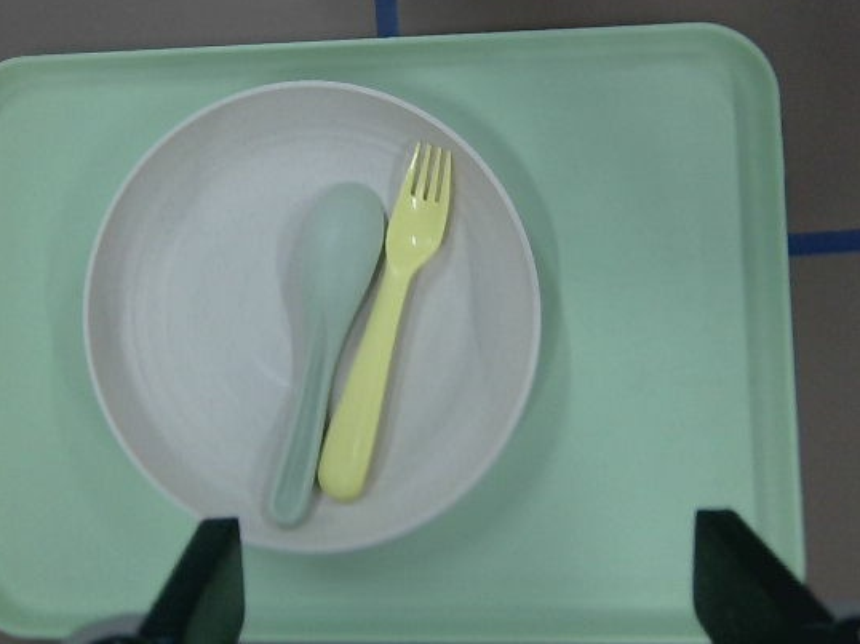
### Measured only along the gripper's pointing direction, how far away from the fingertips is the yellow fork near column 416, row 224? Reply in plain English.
The yellow fork near column 416, row 224 lies ahead of the gripper tips, along the gripper axis, by 180 mm.

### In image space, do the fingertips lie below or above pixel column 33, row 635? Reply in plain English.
The fingertips appear above pixel column 33, row 635 in the photo.

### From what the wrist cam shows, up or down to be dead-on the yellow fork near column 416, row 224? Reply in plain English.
Pointing the TCP at the yellow fork near column 416, row 224 means moving it in the image up.

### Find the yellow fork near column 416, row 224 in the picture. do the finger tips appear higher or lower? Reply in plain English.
The finger tips are lower in the picture.

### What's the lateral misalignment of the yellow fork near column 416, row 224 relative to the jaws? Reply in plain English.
Relative to the jaws, the side-to-side position of the yellow fork near column 416, row 224 is 10 mm left.

